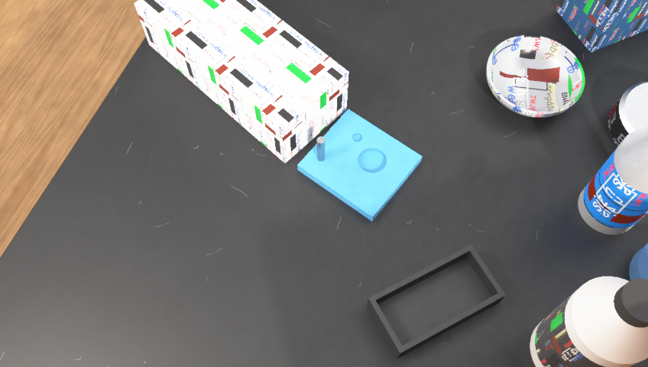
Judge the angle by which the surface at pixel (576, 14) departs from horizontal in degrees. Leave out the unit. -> 90
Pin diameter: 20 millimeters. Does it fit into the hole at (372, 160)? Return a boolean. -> true
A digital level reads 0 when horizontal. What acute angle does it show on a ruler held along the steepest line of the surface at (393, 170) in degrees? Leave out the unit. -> 0
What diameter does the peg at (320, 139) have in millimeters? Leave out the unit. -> 8
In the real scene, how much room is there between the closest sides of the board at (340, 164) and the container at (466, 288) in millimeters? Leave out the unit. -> 69
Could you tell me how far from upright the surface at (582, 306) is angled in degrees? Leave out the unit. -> 33
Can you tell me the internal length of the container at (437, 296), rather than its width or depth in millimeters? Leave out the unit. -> 98
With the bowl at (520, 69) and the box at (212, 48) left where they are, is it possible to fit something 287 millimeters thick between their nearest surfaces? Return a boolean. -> false
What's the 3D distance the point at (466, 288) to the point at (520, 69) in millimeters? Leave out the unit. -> 260
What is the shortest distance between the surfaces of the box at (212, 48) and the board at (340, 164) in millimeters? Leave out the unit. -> 5
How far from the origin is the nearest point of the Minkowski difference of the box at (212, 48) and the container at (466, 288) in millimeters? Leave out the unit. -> 164
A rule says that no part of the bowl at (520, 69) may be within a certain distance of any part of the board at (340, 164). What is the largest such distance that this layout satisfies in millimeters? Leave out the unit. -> 101
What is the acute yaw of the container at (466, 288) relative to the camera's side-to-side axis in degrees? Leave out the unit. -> 28
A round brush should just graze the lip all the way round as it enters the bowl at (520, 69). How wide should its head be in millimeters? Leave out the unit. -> 94
